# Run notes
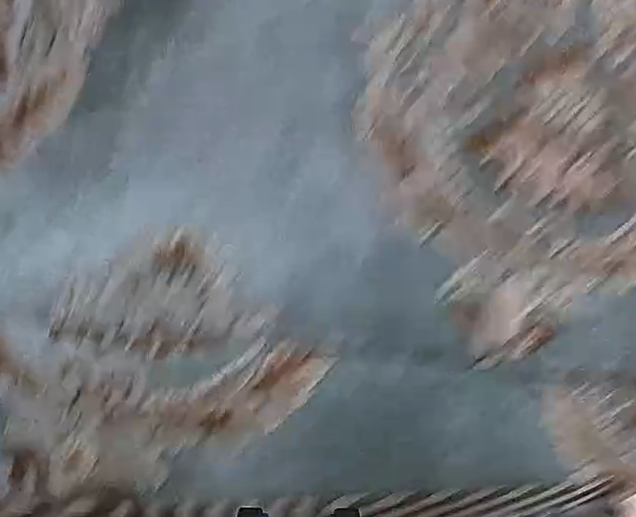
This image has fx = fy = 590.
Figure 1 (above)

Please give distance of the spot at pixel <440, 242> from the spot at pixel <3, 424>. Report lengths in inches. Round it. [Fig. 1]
9 in
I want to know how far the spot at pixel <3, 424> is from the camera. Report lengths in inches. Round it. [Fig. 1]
The camera is 9 in from the spot at pixel <3, 424>.
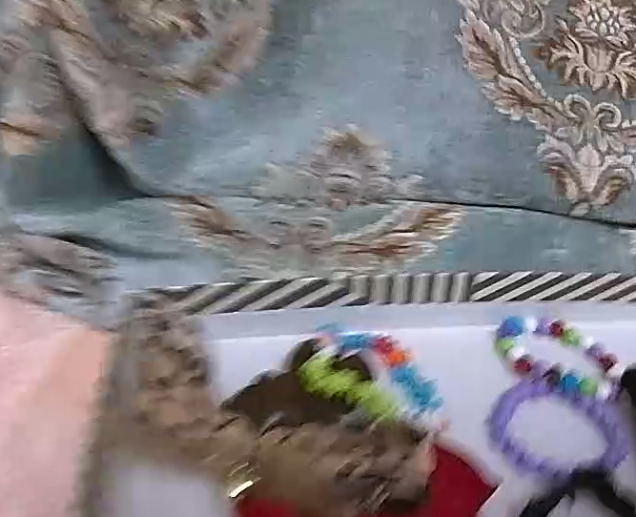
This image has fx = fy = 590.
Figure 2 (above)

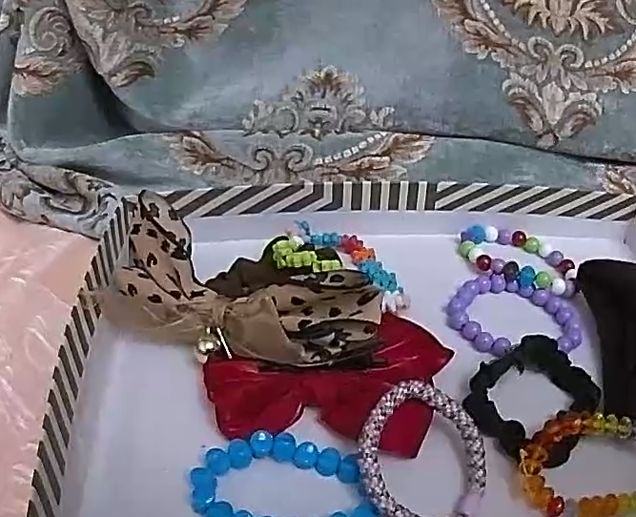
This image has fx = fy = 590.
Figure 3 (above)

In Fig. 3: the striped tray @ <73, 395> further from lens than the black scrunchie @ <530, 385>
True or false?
False
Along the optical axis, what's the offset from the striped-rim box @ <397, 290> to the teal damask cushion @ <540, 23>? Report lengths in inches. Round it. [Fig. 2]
2 in.
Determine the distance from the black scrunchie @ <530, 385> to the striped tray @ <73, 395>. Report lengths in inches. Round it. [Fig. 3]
That's roughly 8 in.
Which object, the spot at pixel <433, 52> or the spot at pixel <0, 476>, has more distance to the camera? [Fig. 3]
Farther: the spot at pixel <433, 52>
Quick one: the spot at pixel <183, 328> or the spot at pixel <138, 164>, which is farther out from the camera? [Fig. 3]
I think the spot at pixel <138, 164>.
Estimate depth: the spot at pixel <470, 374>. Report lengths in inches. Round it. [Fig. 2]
It's roughly 12 in from the lens.
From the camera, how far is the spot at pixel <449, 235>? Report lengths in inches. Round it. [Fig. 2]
It's 15 in away.
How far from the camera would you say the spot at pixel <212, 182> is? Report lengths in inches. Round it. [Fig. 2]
Its depth is about 15 in.
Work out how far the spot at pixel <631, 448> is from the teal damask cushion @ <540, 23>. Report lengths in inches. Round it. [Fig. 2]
The distance is about 11 in.
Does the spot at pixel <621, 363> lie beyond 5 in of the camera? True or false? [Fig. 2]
True
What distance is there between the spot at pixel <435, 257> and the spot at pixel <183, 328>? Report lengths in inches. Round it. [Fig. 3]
The distance is about 6 in.
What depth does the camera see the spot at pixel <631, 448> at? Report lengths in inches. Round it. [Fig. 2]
10 in, roughly.
